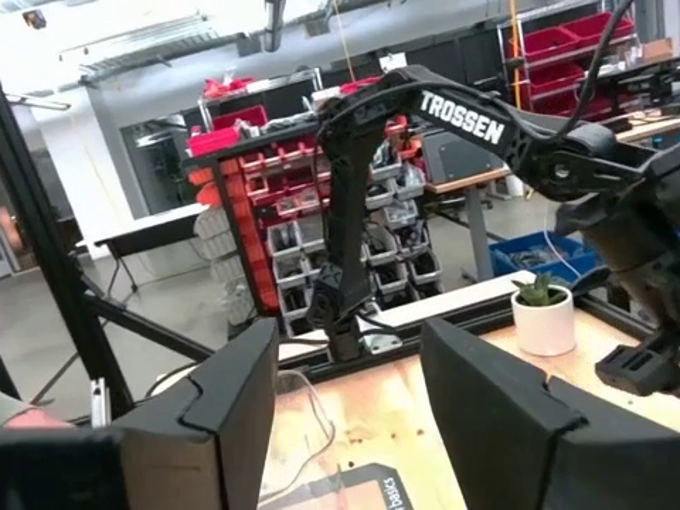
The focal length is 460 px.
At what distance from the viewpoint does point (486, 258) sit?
2.766 m

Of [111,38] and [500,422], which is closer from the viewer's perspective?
[500,422]

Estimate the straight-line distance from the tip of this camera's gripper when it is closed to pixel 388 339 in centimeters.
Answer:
64.5

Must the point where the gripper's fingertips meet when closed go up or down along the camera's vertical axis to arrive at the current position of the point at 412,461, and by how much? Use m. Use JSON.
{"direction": "down", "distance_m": 0.208}

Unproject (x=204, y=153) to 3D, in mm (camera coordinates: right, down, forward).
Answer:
(-735, -548, 2435)

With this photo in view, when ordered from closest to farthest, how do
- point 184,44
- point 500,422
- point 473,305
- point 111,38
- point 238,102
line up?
1. point 500,422
2. point 473,305
3. point 238,102
4. point 111,38
5. point 184,44

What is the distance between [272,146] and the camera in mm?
2244

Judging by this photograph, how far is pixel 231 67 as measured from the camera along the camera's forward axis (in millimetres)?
4723

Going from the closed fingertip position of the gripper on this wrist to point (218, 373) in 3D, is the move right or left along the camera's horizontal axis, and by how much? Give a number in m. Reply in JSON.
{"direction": "left", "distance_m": 0.022}

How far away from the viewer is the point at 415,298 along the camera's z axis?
7.770 feet

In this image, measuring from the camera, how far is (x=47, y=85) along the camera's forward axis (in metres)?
4.416

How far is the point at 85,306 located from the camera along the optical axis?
2.031 feet

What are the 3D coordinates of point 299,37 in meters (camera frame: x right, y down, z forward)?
(-0.420, -2.227, 4.670)

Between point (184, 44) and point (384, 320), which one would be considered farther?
point (184, 44)

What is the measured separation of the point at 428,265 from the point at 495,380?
7.734ft

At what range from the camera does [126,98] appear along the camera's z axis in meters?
4.682

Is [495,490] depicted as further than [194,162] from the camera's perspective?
No

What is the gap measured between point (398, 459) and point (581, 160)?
35.6 centimetres

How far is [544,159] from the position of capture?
40.6 centimetres

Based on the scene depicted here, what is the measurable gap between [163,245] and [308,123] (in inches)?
99.04

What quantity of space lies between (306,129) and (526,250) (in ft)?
5.217

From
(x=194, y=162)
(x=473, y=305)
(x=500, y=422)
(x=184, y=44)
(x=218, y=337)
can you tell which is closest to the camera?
(x=500, y=422)

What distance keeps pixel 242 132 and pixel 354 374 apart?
1912 millimetres

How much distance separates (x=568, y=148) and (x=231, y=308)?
2.625 m

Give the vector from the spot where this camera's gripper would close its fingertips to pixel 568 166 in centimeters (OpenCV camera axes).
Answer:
(18.8, -9.3, 28.7)

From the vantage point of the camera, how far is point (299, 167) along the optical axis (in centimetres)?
228.7

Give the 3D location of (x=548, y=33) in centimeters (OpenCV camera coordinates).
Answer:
(197.8, -211.0, 449.3)
